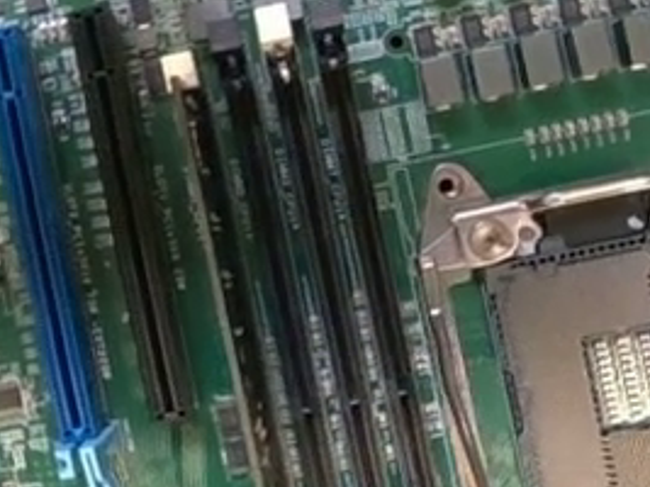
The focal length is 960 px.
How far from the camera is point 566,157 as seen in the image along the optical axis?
0.21 metres

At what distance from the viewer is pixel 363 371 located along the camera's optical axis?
8.30 inches

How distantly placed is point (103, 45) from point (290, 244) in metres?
0.06

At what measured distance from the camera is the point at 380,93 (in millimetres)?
209

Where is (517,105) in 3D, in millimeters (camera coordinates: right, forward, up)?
(41, 209, 30)

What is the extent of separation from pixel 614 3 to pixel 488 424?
0.09m

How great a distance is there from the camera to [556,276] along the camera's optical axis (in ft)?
0.69

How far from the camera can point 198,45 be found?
0.21 metres

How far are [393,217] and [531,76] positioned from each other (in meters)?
0.04

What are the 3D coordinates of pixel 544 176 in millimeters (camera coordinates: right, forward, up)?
(46, 211, 15)

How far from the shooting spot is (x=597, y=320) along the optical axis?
0.21m

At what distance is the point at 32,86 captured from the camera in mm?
203

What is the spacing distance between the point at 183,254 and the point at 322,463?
0.05 metres

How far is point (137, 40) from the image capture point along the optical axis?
0.673 feet

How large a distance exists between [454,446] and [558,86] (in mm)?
80

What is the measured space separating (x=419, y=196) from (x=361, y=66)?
0.03 metres

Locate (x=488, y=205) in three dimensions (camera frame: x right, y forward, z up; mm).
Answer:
(34, 208, 8)

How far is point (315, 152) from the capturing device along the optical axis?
20.7 centimetres
